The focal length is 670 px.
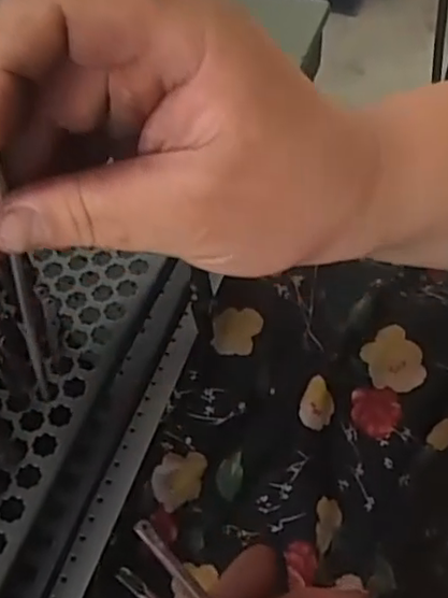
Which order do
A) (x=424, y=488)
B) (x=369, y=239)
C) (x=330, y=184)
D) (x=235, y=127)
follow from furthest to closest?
1. (x=424, y=488)
2. (x=369, y=239)
3. (x=330, y=184)
4. (x=235, y=127)

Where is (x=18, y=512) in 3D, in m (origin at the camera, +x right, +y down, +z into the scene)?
(-0.070, 0.073, 0.231)

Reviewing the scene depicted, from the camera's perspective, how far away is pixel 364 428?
14.01 inches

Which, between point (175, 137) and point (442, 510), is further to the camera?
point (442, 510)

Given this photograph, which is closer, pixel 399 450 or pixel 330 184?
pixel 330 184

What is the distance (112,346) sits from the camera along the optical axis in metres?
0.266

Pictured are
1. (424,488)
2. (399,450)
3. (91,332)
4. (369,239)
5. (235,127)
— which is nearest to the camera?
(235,127)

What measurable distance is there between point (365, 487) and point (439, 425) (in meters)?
0.052

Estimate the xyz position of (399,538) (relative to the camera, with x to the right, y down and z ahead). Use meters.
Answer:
(0.079, 0.107, 0.301)

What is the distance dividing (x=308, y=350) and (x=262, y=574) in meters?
0.164

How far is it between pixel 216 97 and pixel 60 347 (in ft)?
0.439

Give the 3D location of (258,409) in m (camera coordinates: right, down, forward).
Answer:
(0.020, 0.062, 0.379)

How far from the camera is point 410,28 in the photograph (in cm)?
138.1

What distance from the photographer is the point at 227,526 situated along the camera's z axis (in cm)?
34.2

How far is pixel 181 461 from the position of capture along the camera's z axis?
1.248ft

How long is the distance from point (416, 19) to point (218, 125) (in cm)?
138.3

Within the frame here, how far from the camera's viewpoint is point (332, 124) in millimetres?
199

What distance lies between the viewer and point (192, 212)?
18.0cm

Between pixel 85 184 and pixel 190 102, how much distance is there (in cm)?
3.6

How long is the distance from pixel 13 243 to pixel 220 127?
2.54 inches

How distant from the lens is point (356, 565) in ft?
1.058

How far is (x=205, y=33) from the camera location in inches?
6.60

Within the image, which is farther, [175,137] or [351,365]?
[351,365]
